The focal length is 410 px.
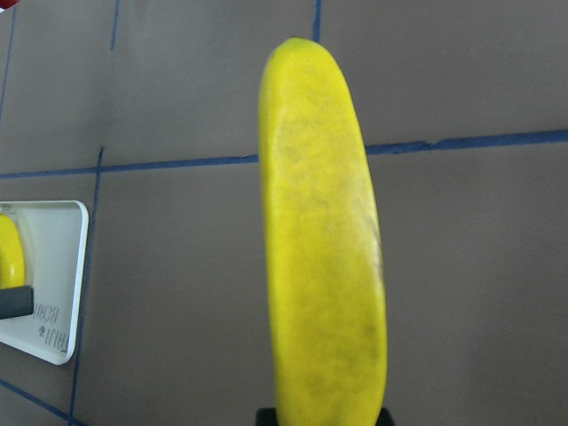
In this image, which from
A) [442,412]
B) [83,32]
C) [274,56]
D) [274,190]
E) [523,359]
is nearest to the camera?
[274,190]

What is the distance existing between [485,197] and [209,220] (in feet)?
1.064

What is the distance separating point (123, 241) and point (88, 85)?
1.010 feet

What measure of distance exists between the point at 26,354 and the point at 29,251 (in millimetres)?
186

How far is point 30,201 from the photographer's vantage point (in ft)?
2.549

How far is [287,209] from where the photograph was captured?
0.382 feet

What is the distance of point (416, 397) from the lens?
0.368 metres

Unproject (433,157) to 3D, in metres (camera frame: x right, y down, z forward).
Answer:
(0.139, -0.051, 0.385)

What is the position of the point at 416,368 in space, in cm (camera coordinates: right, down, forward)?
(11.9, 14.2, 37.1)

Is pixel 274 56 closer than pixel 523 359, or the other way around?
pixel 274 56

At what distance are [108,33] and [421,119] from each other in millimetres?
582

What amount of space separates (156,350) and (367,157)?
380 mm

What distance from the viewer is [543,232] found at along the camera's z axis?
0.331 metres

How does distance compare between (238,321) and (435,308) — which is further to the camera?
(238,321)

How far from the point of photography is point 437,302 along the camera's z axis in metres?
0.368

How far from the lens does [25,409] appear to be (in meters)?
0.718

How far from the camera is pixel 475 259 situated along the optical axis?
1.167 feet

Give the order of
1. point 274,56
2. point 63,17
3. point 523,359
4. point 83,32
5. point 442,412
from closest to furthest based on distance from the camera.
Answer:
point 274,56
point 523,359
point 442,412
point 83,32
point 63,17

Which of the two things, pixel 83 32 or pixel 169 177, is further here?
pixel 83 32

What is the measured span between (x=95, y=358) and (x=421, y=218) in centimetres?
53.0

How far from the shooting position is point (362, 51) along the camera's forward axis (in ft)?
1.439

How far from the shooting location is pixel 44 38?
2.756 feet

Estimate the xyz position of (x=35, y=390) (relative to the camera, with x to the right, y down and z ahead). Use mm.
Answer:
(-431, 309, 707)
